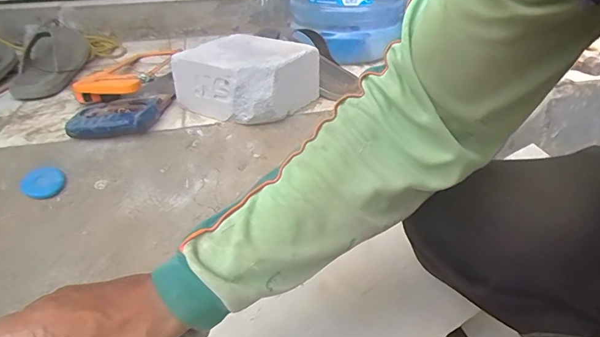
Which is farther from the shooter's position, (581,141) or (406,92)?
(581,141)

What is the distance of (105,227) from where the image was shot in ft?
1.933

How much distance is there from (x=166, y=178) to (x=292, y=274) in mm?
376

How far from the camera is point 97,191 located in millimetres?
634

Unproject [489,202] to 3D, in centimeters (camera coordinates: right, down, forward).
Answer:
(18.3, 3.2, 41.4)

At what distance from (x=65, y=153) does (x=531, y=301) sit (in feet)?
2.159

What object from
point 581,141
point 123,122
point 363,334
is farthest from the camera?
point 581,141

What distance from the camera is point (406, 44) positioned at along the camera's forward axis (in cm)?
32.0

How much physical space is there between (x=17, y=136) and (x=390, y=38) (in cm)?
76.6

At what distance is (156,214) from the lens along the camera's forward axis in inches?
24.12

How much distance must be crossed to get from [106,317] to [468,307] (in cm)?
40.7

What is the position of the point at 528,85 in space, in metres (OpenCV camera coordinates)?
(0.165, -0.060, 0.311)

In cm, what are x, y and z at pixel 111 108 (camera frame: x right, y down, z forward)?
(-32.1, -10.2, 73.4)

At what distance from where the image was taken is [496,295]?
393 millimetres

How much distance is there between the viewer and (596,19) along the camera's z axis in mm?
292

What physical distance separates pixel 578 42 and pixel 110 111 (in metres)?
0.670

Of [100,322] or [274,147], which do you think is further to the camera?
[274,147]

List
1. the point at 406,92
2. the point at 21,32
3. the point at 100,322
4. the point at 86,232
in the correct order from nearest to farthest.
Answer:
the point at 100,322
the point at 406,92
the point at 86,232
the point at 21,32

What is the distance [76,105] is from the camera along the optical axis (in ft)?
2.605

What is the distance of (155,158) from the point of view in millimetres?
674

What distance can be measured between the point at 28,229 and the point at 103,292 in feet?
1.182

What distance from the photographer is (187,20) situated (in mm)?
1212

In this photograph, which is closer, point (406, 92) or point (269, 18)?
point (406, 92)
